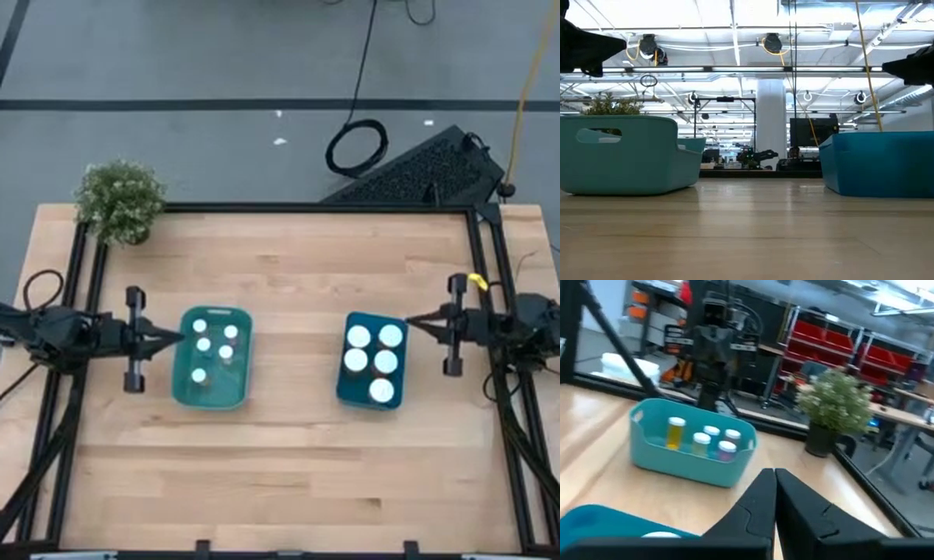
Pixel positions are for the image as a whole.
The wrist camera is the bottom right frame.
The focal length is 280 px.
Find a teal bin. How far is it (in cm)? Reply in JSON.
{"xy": [688, 466], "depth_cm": 42.1}
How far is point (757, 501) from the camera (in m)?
0.075
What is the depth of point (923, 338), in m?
4.633
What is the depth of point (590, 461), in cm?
41.1
